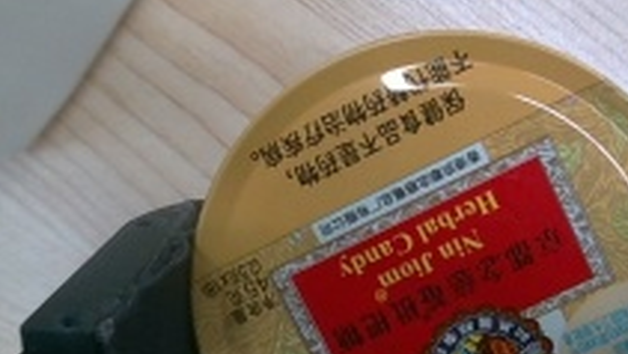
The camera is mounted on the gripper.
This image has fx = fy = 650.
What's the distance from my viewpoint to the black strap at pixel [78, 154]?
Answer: No black strap in view, so I can't say.
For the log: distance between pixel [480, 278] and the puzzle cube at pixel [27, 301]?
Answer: I don't see a puzzle cube.
camera to pixel [147, 349] distance pls
Answer: approx. 7.5 cm
how far away is the round candy tin at pixel [450, 287] from pixel [221, 99]
Answer: approx. 10.3 cm
please estimate depth for pixel [93, 334]
Answer: approx. 6.6 cm
